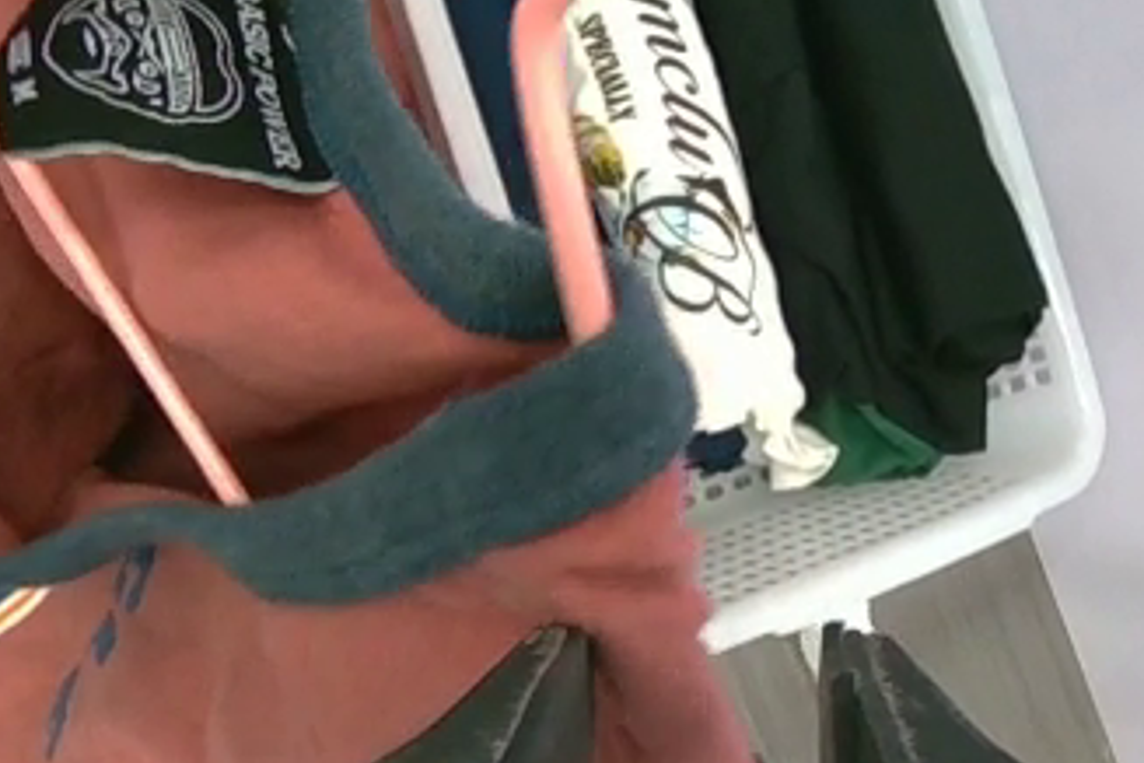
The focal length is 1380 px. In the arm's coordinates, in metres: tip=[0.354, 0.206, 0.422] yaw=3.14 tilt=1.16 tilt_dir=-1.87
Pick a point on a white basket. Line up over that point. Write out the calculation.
White basket: pixel (792, 561)
Going straight down, the gripper lands at: (101, 731)
Gap right in the picture ≈ 0.235 m
Gap up in the picture ≈ 0.069 m
Picture right, in the arm's axes = (cos(yaw), sin(yaw)) = (cos(3.14), sin(3.14)) = (-1.000, 0.002)
Picture up, in the arm's axes = (-sin(yaw), cos(yaw)) = (-0.002, -1.000)
Move = gap right × picture right + gap up × picture up = 0.235 × (-1.000, 0.002) + 0.069 × (-0.002, -1.000) = (-0.235, -0.069) m
New position = tip + move = (0.354, 0.206) + (-0.235, -0.069) = (0.119, 0.137) m
Length of the move = √((-0.235)² + (-0.069)²) = 0.245 m
Lined up before moving (within 0.02 m)? 0.245 ≥ 0.02, so no
